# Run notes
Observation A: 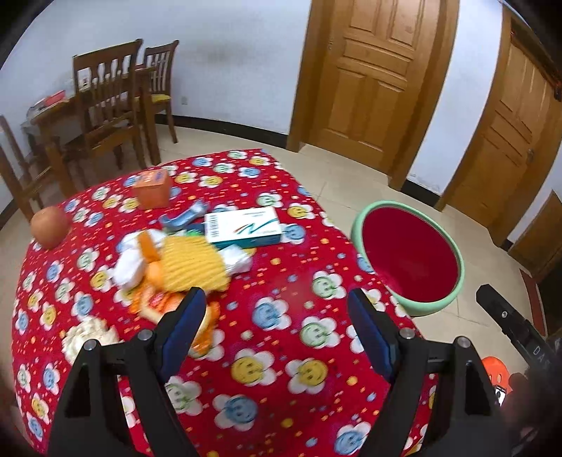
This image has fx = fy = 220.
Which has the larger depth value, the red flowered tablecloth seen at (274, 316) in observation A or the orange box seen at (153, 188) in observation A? orange box
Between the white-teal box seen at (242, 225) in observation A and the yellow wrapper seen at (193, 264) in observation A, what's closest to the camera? yellow wrapper
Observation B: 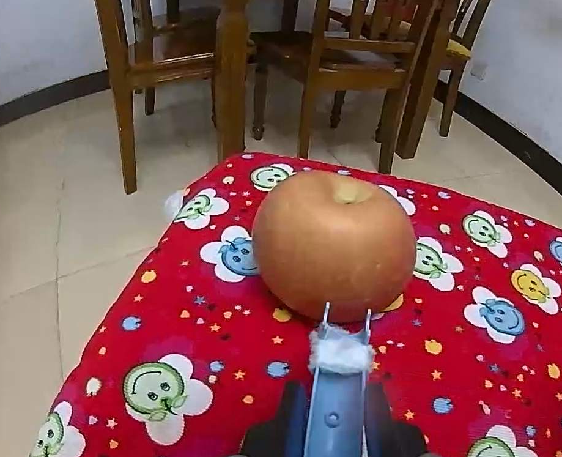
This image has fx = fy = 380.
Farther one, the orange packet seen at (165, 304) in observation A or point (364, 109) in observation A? point (364, 109) in observation A
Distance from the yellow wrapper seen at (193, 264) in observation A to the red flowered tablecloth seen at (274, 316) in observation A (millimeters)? 94
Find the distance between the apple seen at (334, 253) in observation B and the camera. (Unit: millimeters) 146
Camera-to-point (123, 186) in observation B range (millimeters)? 1220
